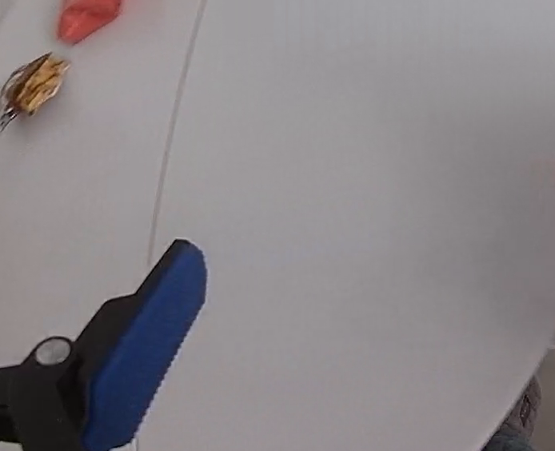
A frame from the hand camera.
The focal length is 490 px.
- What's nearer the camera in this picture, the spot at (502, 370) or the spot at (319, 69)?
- The spot at (502, 370).
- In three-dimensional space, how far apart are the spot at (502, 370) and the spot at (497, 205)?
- 7.5 centimetres.
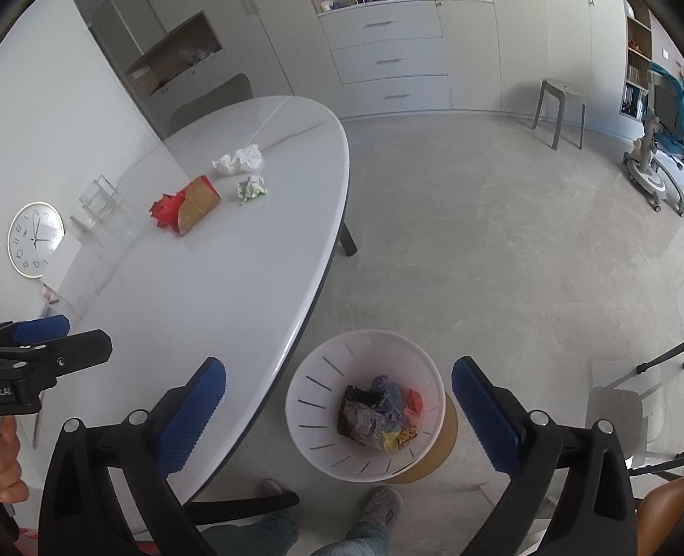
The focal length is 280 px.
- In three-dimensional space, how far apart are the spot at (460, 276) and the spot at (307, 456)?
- 89.7 centimetres.
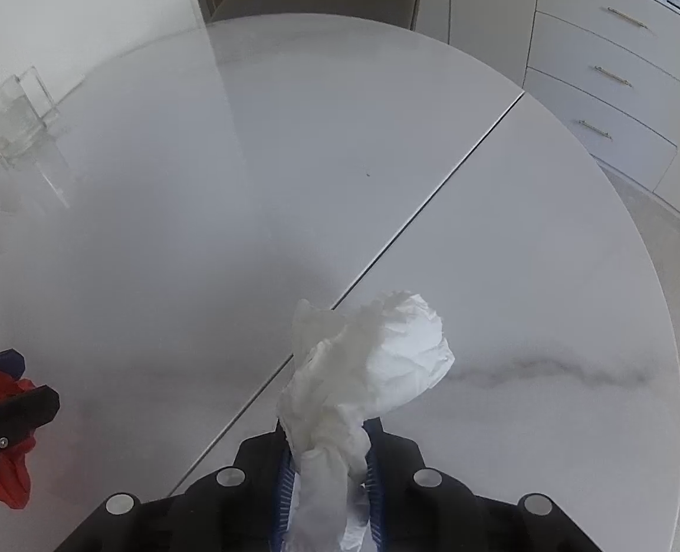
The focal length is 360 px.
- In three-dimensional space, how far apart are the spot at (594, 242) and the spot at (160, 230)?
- 27.2 centimetres.
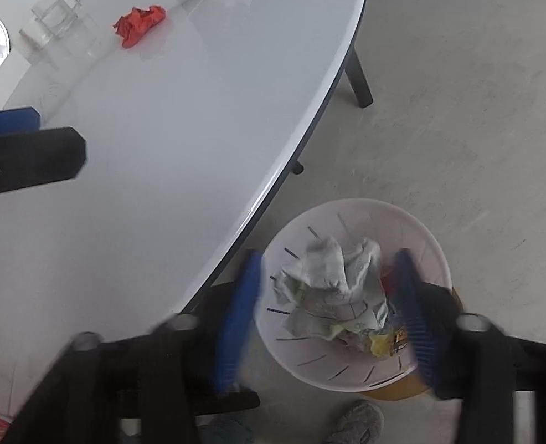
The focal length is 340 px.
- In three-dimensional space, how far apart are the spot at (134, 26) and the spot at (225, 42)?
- 17.5 centimetres.
